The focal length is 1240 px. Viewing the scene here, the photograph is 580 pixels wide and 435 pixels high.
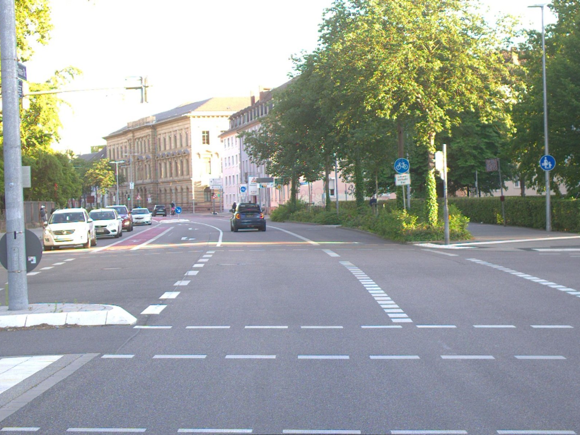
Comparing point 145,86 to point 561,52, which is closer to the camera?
point 145,86

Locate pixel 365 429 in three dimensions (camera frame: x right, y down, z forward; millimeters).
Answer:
(513, 1417, 8378)

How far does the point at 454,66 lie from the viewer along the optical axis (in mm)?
41616

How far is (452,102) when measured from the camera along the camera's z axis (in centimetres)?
4349

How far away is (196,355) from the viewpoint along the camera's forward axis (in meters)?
12.4

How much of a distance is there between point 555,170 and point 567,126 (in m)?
2.05

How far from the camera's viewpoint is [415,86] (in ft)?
134

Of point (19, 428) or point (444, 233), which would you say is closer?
point (19, 428)

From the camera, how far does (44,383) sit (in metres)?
10.4

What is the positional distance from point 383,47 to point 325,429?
34.6m

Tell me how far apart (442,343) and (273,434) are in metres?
5.60

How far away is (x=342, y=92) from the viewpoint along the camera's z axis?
45484 mm

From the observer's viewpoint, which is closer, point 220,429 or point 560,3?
point 220,429

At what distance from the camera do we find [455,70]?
142 ft

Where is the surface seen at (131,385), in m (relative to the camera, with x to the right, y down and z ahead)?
(-1.32, 1.39, 10.34)

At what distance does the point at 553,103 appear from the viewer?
51624 millimetres

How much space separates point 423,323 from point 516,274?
9.46 m

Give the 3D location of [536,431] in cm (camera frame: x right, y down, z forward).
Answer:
(165, 143, 832)

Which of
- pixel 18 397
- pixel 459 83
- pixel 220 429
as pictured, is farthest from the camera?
pixel 459 83

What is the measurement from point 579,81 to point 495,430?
39.2 m

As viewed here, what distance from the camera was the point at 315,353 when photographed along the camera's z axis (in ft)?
41.4

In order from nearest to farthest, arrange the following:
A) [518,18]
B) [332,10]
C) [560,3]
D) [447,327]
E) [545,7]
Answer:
1. [447,327]
2. [518,18]
3. [545,7]
4. [332,10]
5. [560,3]

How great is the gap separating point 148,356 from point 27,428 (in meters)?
4.04
